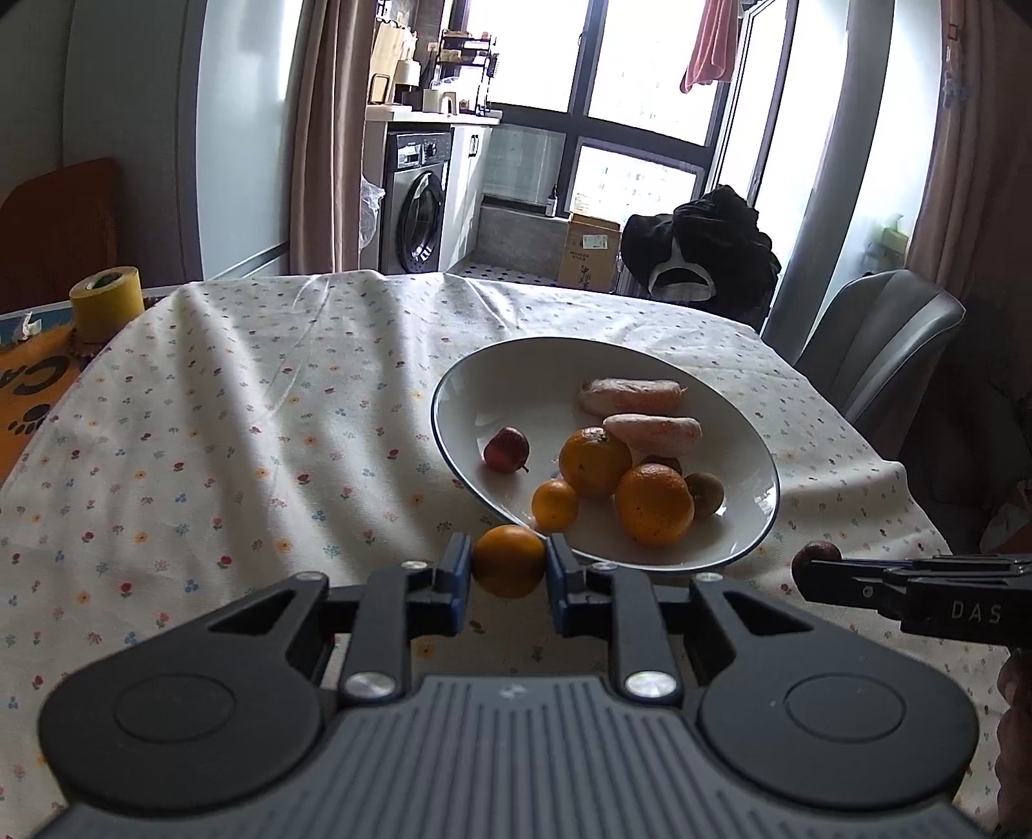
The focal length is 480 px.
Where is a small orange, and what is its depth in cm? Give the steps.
Position in the image: (508, 560)
Opposite edges: (508, 524), (508, 599)
Span in the image = 599 − 524 = 75 px
Physical span ≈ 2.2 cm
Distance = focal length × physical span / span in the image = 480 × 2.2 / 75 = 14.1 cm
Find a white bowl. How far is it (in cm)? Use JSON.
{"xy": [742, 452], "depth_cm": 27.9}
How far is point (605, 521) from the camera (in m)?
0.25
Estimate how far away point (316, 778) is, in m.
0.04
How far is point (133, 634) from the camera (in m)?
0.15
